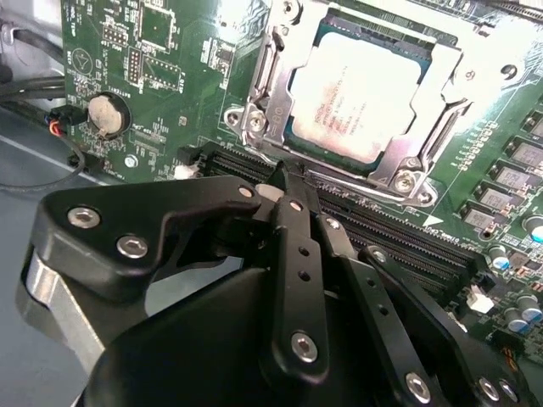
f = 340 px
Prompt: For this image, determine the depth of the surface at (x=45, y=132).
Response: Maybe 21.7 centimeters.

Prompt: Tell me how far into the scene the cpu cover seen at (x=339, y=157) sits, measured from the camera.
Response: 14.5 centimeters or so.

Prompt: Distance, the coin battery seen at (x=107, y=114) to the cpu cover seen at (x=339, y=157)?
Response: I'd say 11.9 centimeters.

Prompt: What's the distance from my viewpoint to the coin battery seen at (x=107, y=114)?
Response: Roughly 17.1 centimeters from the viewpoint.

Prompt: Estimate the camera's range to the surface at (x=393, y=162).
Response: About 13.9 centimeters from the camera.

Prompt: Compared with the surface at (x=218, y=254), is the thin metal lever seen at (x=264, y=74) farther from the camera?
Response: yep

